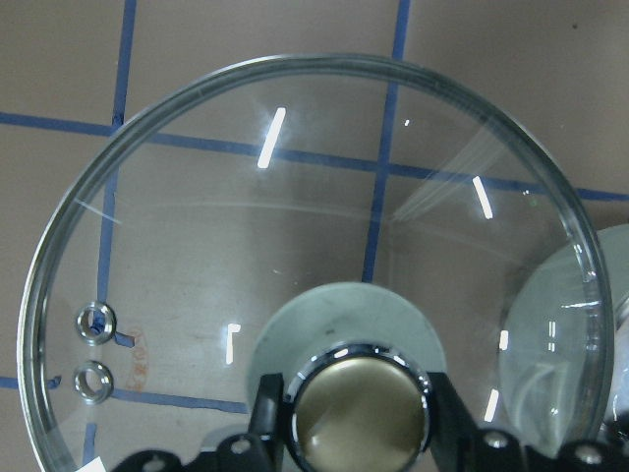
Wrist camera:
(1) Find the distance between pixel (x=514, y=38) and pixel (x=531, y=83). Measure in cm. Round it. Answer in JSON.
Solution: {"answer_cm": 4}
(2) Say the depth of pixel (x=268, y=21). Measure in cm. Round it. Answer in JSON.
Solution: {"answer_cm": 38}
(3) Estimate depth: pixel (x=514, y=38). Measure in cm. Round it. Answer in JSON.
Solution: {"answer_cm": 39}
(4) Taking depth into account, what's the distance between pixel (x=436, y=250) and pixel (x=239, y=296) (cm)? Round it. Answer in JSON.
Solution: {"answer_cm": 19}
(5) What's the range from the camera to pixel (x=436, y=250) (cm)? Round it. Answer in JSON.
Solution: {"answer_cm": 42}
